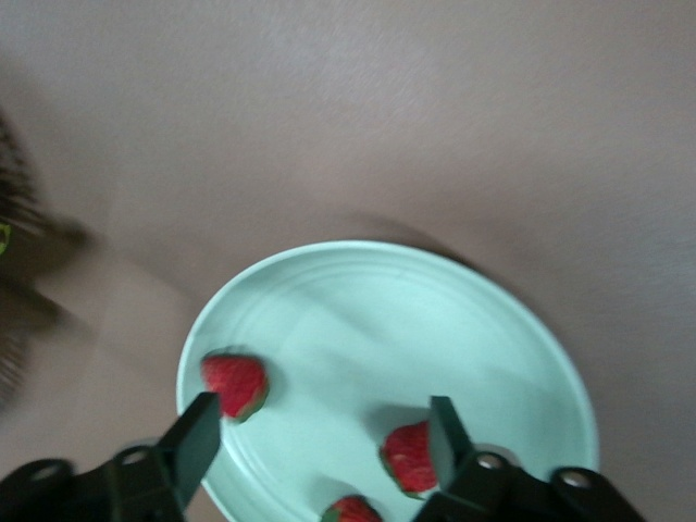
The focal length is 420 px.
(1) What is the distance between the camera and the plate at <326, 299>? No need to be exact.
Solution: The plate at <326, 299> sits about 21 cm away.
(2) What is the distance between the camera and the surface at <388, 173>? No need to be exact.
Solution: The surface at <388, 173> sits about 19 cm away.
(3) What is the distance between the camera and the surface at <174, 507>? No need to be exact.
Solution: The surface at <174, 507> sits about 8 cm away.
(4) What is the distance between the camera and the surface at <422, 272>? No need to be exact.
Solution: The surface at <422, 272> sits about 19 cm away.
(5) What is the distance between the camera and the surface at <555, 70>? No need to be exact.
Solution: The surface at <555, 70> sits about 17 cm away.
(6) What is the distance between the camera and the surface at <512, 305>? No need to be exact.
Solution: The surface at <512, 305> sits about 17 cm away.
